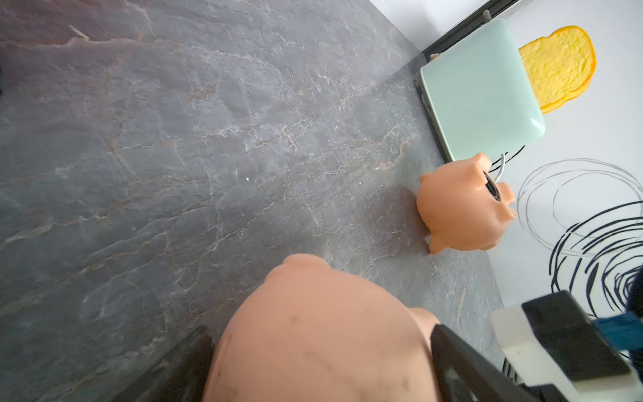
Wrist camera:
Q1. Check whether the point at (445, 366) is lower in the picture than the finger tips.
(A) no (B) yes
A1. B

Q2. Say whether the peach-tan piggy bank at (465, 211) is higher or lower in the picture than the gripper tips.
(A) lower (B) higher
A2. B

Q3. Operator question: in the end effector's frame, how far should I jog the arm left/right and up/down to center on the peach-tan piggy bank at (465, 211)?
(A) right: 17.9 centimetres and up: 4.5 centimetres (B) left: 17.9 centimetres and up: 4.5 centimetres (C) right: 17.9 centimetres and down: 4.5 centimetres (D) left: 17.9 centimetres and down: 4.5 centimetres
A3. C

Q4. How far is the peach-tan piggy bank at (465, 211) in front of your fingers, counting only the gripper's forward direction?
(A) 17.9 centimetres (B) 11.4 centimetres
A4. A

